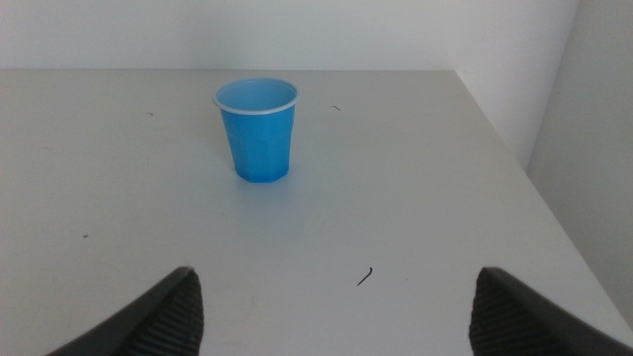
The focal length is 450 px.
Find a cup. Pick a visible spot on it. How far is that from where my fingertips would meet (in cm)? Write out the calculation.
Where the fingertips would meet: at (341, 296), depth: about 11.9 cm
Cup: at (255, 100), depth: about 40.3 cm
Forward = object depth - fingertip depth = 40.3 - 11.9 = 28.4 cm
Right of the fingertips: about -6.2 cm
Down from the fingertips: about -10.1 cm
Distance = sqrt(forward^2 + right^2 + down^2) = sqrt(28.4^2 + (-6.2)^2 + (-10.1)^2) = 30.8 cm
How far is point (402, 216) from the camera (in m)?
0.367
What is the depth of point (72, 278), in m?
0.309
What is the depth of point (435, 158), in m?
0.441
